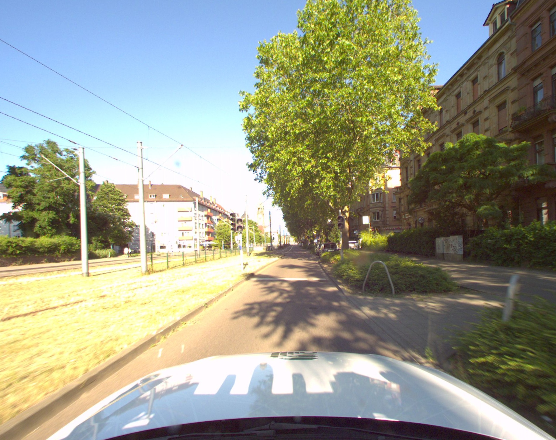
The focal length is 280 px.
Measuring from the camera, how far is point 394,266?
940 cm

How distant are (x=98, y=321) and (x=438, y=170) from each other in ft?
51.9

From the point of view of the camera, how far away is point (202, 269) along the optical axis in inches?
658

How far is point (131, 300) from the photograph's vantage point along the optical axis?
7752 millimetres

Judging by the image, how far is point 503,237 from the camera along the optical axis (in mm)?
12407

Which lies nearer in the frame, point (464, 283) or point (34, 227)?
point (464, 283)

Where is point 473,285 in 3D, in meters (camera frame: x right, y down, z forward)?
(6.00, 1.98, 8.27)

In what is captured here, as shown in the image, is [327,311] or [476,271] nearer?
[327,311]

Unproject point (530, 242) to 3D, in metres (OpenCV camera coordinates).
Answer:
(10.23, 0.91, 10.95)

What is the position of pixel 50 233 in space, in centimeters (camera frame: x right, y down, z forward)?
(-3355, 220, 4353)

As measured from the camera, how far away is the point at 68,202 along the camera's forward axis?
46.5 m

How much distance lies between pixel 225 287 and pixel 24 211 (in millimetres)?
45568

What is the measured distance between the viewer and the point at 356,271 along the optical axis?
9481 millimetres

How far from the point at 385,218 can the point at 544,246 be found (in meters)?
45.1

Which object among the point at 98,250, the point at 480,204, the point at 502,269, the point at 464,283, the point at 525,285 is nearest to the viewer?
the point at 525,285

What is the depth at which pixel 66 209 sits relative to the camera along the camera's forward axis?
163ft

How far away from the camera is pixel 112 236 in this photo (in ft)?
174

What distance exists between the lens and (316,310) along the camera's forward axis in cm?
614

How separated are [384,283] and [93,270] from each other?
19.3m

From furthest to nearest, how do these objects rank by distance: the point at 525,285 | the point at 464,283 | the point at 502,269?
1. the point at 502,269
2. the point at 464,283
3. the point at 525,285

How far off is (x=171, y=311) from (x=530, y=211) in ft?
74.3

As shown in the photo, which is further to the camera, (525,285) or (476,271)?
(476,271)

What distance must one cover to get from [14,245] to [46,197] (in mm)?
11620
